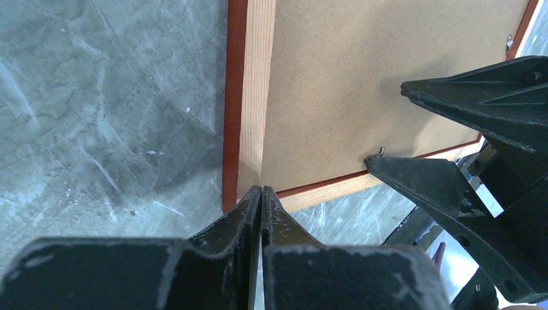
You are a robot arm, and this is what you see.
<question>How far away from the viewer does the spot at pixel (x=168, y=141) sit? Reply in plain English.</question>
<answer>The distance from the camera to the spot at pixel (x=168, y=141) is 137 mm.</answer>
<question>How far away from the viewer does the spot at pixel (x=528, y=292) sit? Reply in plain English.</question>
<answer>The distance from the camera to the spot at pixel (x=528, y=292) is 157 mm.</answer>
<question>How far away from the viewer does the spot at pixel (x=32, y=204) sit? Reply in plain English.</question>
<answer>The distance from the camera to the spot at pixel (x=32, y=204) is 115 mm.</answer>
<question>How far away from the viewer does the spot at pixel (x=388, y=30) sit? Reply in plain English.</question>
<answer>The distance from the camera to the spot at pixel (x=388, y=30) is 176 mm.</answer>
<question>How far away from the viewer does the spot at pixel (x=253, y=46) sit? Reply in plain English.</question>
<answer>The distance from the camera to the spot at pixel (x=253, y=46) is 122 mm.</answer>
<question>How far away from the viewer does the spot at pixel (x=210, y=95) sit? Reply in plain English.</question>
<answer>The distance from the camera to the spot at pixel (x=210, y=95) is 141 mm.</answer>
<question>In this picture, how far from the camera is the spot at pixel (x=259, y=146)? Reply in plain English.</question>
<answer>The distance from the camera to the spot at pixel (x=259, y=146) is 144 mm.</answer>
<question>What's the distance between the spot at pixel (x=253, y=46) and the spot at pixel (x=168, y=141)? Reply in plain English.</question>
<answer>The estimated distance from the spot at pixel (x=168, y=141) to the spot at pixel (x=253, y=46) is 61 mm.</answer>
